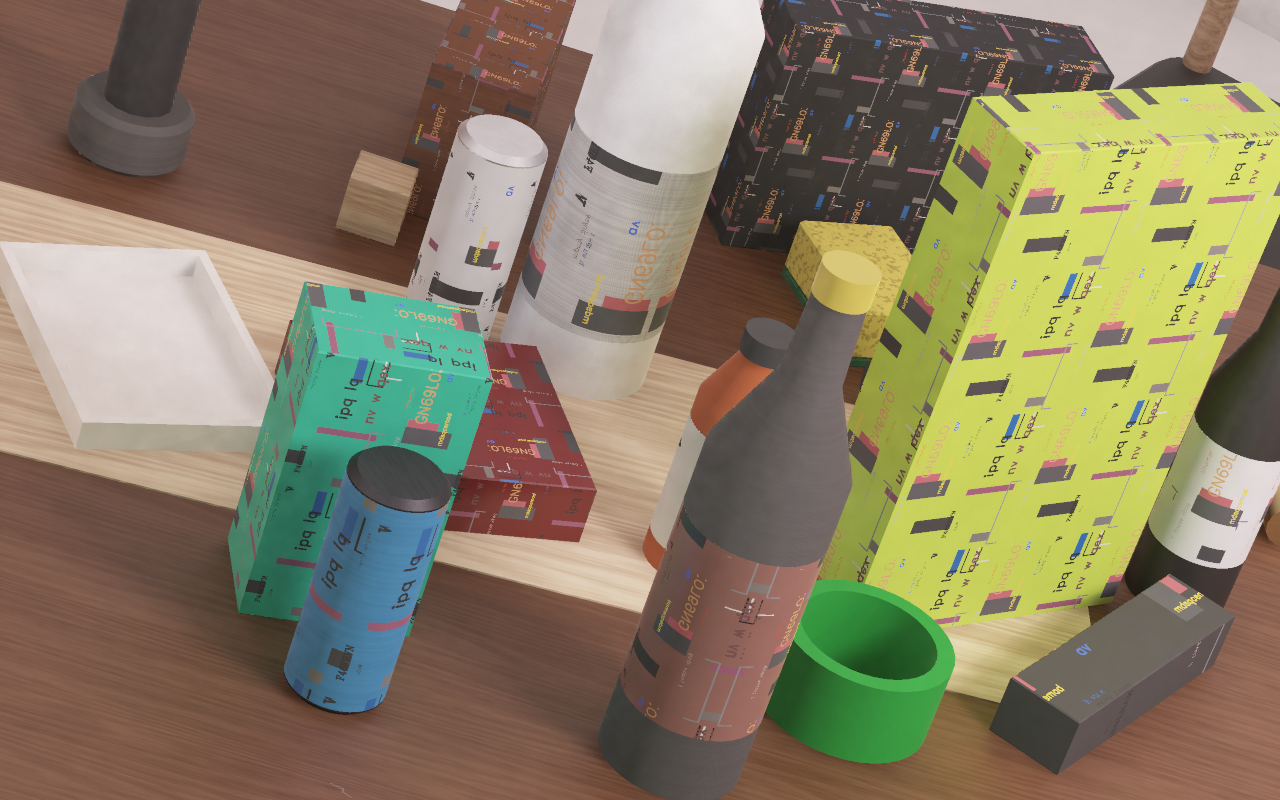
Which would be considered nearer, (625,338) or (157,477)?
(157,477)

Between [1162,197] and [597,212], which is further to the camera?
[597,212]

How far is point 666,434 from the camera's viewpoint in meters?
2.466

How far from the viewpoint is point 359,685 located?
7.016ft

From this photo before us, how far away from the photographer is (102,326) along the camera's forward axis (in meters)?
2.380

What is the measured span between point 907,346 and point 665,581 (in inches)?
8.76

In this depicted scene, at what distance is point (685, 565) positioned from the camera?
6.947 ft

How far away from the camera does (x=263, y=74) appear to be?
268.7 centimetres

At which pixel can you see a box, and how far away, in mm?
(1053, 344), 2281 mm

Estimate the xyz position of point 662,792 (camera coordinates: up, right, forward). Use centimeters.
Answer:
(-19.8, 1.1, 217.2)

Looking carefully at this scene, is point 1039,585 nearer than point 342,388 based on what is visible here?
No

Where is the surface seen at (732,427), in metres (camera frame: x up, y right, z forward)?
(-0.013, 0.045, 2.092)

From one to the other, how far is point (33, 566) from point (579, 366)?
0.405 m

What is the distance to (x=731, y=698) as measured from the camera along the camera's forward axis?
2.143m

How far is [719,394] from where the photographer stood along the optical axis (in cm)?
229.2

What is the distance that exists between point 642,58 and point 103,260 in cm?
32.8

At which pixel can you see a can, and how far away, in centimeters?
(479,216), 241.8 centimeters

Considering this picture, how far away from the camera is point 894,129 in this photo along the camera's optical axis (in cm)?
265.8

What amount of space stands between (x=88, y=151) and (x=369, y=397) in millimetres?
458
